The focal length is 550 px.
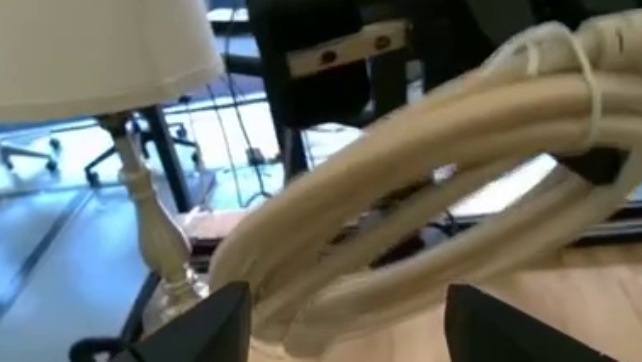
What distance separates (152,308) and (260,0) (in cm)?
60.7

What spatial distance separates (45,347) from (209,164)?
4.331 ft

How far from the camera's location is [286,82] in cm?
20.8

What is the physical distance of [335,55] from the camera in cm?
20.4

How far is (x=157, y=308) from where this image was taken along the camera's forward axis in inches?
28.08

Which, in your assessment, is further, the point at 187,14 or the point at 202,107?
the point at 202,107

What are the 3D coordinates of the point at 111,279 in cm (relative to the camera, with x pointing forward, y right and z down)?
(232.9, -91.4, 42.9)

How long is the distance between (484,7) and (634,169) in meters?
0.073

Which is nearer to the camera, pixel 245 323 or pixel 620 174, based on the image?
pixel 245 323

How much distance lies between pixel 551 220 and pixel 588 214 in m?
0.010

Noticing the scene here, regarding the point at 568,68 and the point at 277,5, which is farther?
the point at 277,5

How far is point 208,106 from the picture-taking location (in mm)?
3425

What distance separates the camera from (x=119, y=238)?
2597mm

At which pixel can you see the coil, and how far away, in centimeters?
[459,189], 13.1 centimeters

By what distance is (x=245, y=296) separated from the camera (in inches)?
3.83

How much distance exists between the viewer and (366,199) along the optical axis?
0.133m

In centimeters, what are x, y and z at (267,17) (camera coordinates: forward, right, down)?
(19.5, -1.9, -5.7)

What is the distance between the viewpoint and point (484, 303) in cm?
9.4
